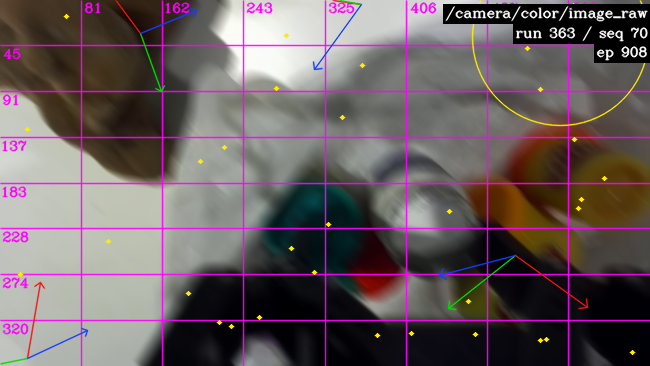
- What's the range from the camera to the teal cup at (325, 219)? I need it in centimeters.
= 19.0
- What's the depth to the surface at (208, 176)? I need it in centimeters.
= 19.5
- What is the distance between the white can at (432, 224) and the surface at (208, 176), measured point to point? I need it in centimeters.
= 11.6
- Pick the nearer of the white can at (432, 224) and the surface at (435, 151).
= white can at (432, 224)
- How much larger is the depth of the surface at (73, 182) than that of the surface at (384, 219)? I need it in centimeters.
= 8.7
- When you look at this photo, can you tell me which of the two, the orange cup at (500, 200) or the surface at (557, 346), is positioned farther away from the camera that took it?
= orange cup at (500, 200)
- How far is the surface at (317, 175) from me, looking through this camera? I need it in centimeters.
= 19.9
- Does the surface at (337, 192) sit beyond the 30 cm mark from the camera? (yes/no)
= No.
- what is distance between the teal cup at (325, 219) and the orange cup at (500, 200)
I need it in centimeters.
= 9.9
